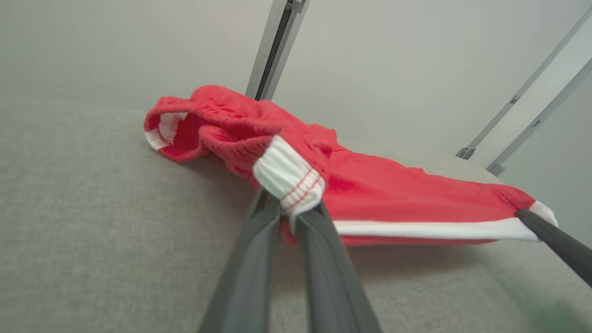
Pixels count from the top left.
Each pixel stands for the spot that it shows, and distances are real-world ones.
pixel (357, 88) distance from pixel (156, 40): 49.5 cm.
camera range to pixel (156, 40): 46.6 cm.
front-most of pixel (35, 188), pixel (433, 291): Pixel (35, 188).
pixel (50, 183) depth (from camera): 16.4 cm.
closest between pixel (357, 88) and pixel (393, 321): Pixel (393, 321).
